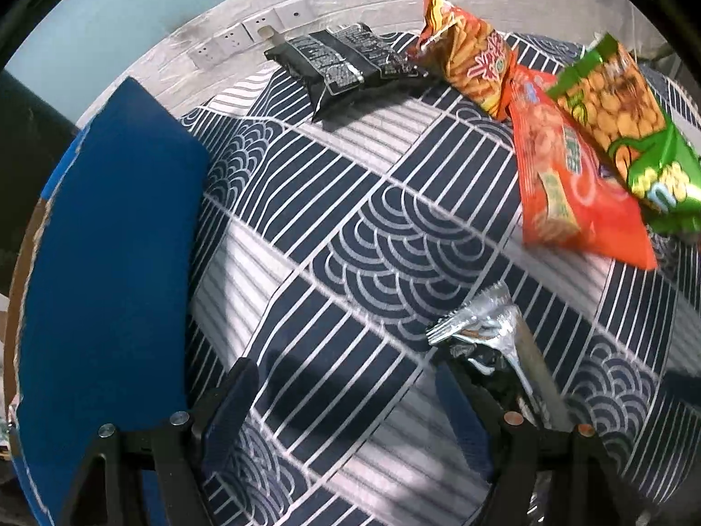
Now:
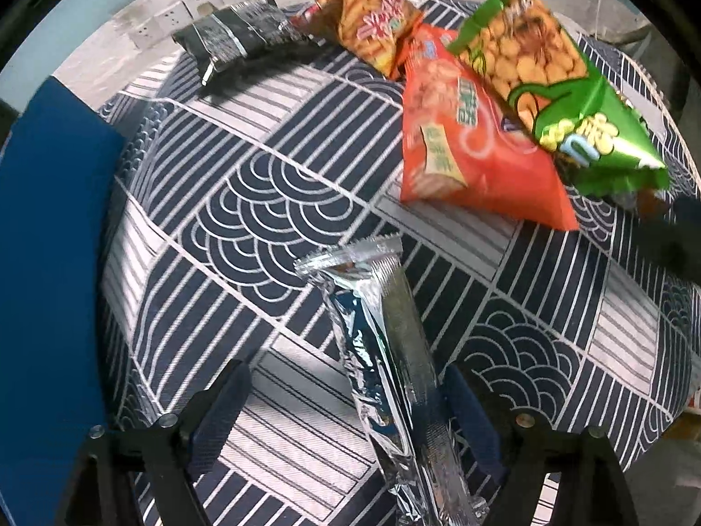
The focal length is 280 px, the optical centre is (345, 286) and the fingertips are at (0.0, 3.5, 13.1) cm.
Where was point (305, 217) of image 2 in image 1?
[443, 255]
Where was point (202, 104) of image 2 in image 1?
[314, 128]
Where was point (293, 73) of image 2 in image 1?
[404, 105]
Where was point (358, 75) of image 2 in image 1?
[467, 113]
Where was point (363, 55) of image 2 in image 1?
[470, 93]
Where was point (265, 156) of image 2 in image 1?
[395, 189]
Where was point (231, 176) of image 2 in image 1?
[363, 207]
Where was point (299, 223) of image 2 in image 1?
[437, 261]
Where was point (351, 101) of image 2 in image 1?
[466, 140]
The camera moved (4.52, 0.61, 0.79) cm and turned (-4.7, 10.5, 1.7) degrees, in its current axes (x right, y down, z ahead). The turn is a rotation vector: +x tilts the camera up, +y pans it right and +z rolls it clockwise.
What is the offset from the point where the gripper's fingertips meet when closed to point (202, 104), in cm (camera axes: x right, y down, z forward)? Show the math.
Match in image 1: (314, 128)
Lens distortion: too large to triangulate
Depth by eye: about 15.0 cm
Right of the camera: about -10.3 cm
Down from the camera: about -13.0 cm
Offset = (right, down, depth) - fingertips = (-10.3, -13.0, 15.0) - (0.0, 3.5, 13.1) = (-10.3, -16.5, 1.9) cm
Is that point where the fingertips would close? no
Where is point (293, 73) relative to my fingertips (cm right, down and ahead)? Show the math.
Match in image 1: (404, 105)
Lens distortion: too large to triangulate
Depth by eye: about 15.5 cm
Right of the camera: about -3.7 cm
Down from the camera: about -15.3 cm
Offset = (right, down, depth) - fingertips = (-3.7, -15.3, 15.5) - (0.0, 3.5, 13.1) = (-3.7, -18.8, 2.4) cm
Is that point where the fingertips would close? no
